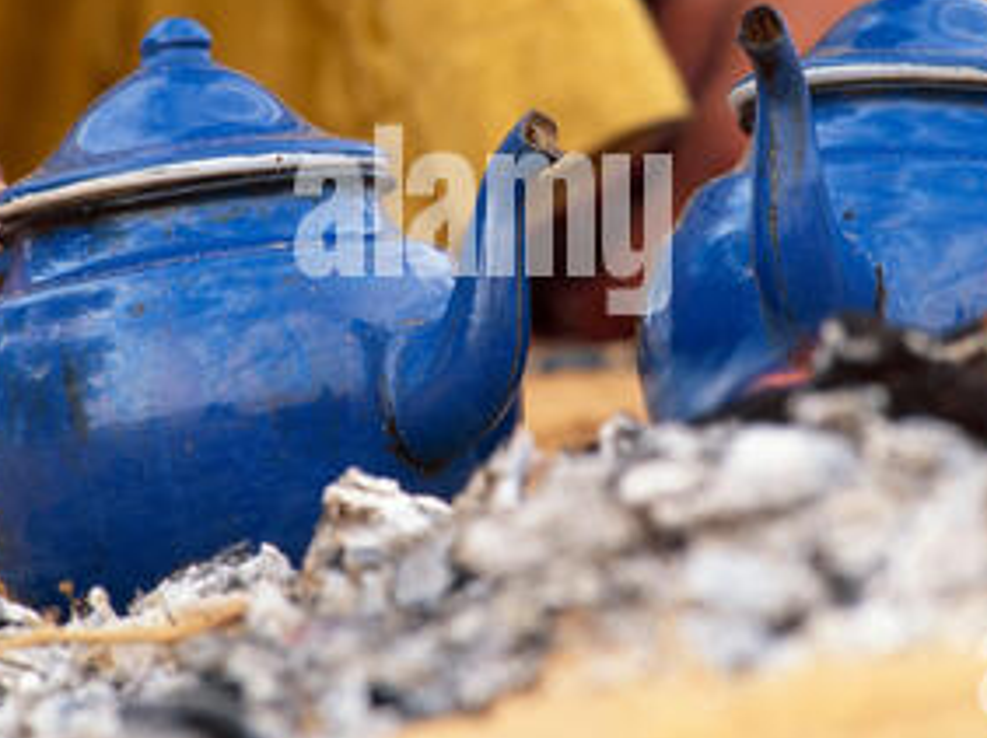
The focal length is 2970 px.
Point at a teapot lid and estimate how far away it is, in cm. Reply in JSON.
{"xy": [946, 43], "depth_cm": 65.6}
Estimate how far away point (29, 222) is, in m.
0.679
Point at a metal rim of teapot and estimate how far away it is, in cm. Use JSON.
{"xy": [950, 78], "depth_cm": 64.4}
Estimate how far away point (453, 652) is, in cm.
53.2
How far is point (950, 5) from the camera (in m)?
0.665
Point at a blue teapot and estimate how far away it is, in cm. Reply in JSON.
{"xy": [208, 334], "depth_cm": 65.5}
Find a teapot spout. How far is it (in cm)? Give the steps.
Location: (474, 320)
Edges: (425, 470), (540, 117)
Apparent span = sqrt((540 - 425)^2 + (470 - 117)^2) = 371 px
Physical span ≈ 8.1 cm
Distance = focal length * physical span / apparent span = 2970 * 8.1 / 371 = 64.8 cm
